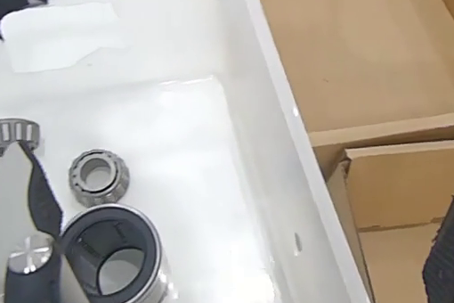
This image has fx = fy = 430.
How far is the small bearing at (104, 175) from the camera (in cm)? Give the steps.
Physical size ≈ 3.7 cm
Edge pixels: (69, 182), (128, 172)
Size in the image = √((128 − 69)² + (182 − 172)²) = 60 px
Distance from the camera = focal length × physical size ÷ size in the image = 430 × 3.7 ÷ 60 = 26.5 cm
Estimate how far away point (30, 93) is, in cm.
30.1
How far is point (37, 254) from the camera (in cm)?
8.4
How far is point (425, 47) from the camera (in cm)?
36.3
